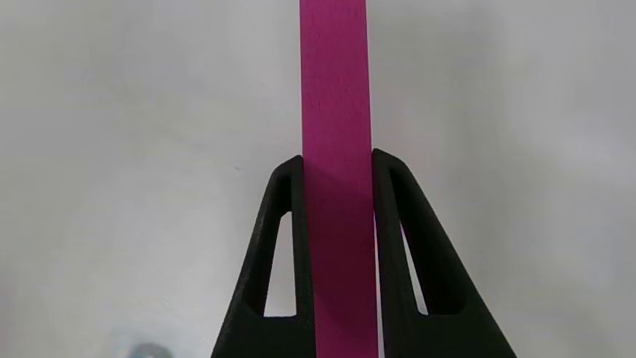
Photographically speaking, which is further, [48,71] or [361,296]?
[48,71]

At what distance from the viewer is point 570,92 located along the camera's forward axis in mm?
202

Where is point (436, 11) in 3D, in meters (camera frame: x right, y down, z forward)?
(0.050, -0.071, 0.204)

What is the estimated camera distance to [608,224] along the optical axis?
0.196m

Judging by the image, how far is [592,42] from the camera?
0.669 ft

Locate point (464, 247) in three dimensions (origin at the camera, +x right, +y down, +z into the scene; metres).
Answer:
(0.059, 0.028, 0.194)

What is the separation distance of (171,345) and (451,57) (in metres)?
0.167

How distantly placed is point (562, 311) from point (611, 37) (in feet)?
0.382

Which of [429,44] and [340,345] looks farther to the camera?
[429,44]

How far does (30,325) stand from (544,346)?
210 mm

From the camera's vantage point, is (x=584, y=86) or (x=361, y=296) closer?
(x=361, y=296)

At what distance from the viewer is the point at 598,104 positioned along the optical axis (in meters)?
0.201

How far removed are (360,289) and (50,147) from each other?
0.495ft

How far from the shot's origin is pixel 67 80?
7.86 inches

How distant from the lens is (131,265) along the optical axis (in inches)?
7.56

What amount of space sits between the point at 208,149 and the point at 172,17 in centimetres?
6.0

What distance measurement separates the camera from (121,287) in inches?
7.52

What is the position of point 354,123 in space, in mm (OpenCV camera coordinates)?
(9, -14, 124)

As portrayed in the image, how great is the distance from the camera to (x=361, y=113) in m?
0.124

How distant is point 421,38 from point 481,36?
0.025 metres

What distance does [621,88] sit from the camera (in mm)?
202
